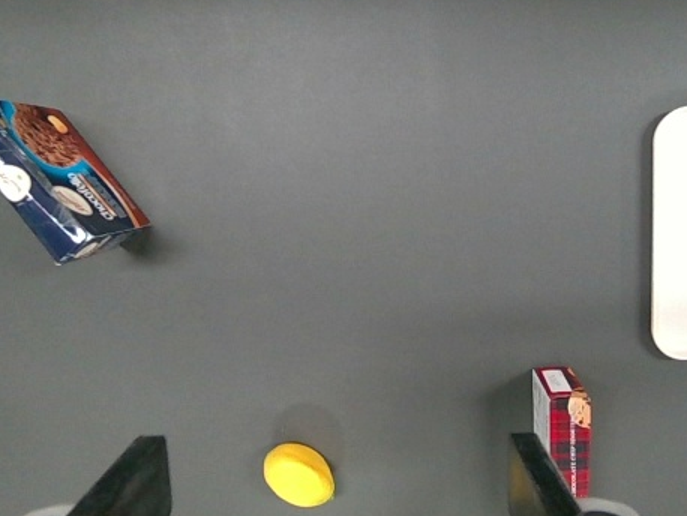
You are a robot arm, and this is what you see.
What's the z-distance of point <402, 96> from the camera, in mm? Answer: 597 millimeters
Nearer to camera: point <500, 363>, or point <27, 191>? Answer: point <27, 191>
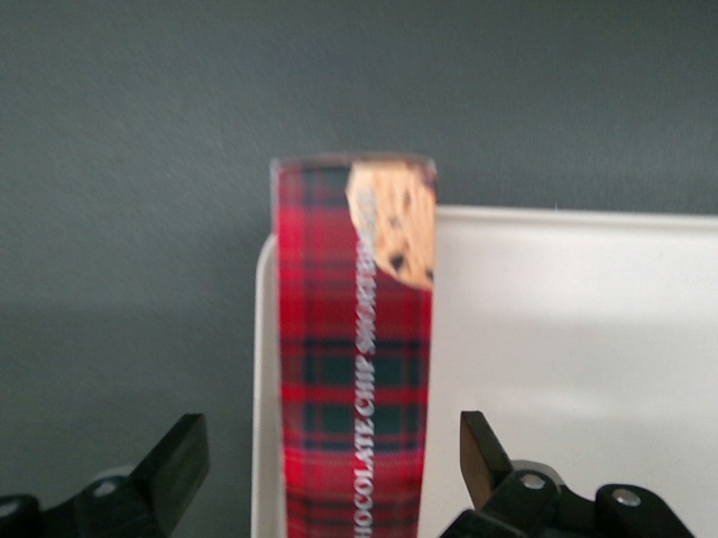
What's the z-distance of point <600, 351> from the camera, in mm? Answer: 203 millimeters
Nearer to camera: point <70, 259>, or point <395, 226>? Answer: point <395, 226>
